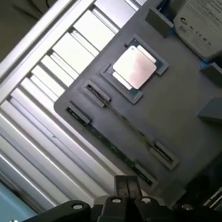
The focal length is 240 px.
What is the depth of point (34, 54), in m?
0.31
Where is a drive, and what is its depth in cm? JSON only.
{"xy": [214, 14], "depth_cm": 20.9}
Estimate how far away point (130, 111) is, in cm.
30.0
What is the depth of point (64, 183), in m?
0.31
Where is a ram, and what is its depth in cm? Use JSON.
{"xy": [112, 146], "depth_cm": 30.1}
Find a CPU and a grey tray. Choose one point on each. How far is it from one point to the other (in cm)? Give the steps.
CPU: pixel (135, 66), depth: about 28.5 cm
Grey tray: pixel (181, 84), depth: about 29.9 cm
Offset across the image: about 6.2 cm
Depth offset = 29.9 - 28.5 = 1.4 cm
Straight-line distance = sqrt(offset across the image^2 + depth offset^2) = sqrt(6.2^2 + 1.4^2) = 6.4 cm
